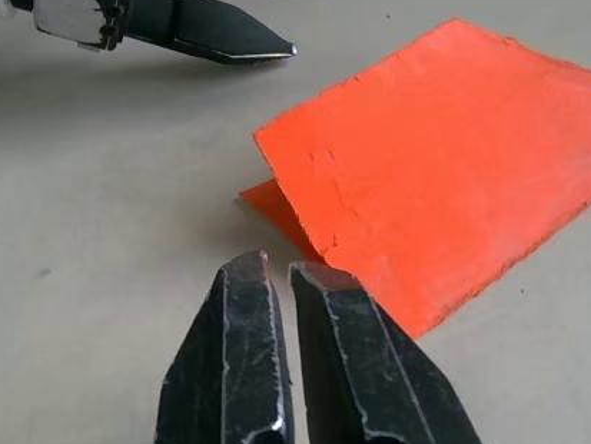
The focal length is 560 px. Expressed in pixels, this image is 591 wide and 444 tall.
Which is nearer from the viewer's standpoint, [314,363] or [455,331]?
[314,363]

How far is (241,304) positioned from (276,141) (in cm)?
9.0

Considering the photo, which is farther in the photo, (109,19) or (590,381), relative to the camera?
(109,19)

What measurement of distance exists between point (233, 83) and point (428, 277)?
12.4 cm

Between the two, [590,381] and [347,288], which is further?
[590,381]

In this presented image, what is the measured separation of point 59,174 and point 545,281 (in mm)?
161

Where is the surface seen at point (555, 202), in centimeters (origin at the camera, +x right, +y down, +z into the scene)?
(7.3, -0.6, 16.3)

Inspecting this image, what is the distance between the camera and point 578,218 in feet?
0.582

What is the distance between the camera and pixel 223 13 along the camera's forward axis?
0.764ft

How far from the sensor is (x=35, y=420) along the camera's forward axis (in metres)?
0.134

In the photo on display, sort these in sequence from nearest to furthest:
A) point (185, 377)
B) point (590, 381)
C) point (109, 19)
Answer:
point (185, 377) → point (590, 381) → point (109, 19)

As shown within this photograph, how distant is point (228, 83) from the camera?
226mm

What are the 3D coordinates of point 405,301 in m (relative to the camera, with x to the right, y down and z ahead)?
(0.027, 0.019, 0.141)

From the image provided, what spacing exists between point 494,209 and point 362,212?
0.123ft

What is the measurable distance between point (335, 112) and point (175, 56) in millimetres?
104

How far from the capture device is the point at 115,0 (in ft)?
0.596

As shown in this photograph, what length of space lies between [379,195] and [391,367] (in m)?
0.088

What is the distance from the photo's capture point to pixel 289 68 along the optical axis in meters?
0.230

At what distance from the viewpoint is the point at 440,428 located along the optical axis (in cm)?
6.3

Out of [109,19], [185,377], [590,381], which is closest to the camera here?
[185,377]

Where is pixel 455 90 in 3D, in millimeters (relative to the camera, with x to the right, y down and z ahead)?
(50, -42, 181)

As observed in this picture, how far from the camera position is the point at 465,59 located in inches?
7.44

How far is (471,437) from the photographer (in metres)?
0.063
